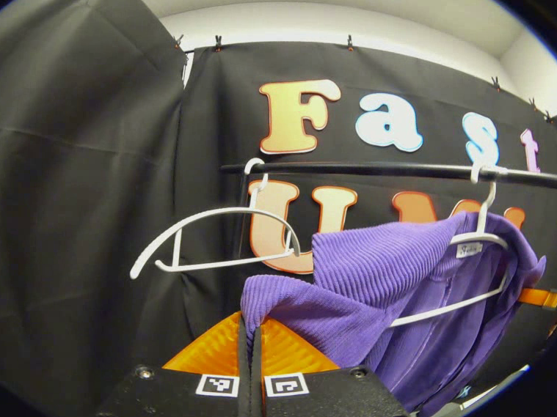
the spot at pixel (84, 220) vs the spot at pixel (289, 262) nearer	The spot at pixel (84, 220).
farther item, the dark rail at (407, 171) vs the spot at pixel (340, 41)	The spot at pixel (340, 41).
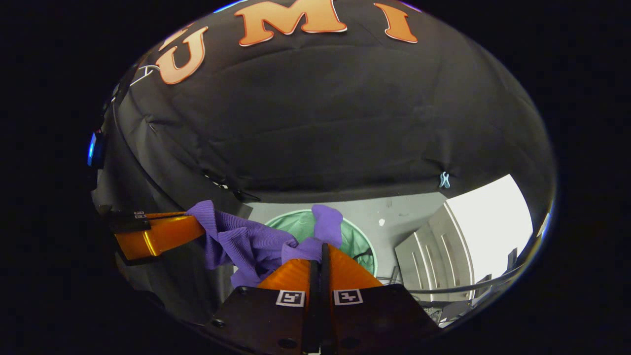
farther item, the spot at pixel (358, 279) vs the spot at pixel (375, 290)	The spot at pixel (358, 279).
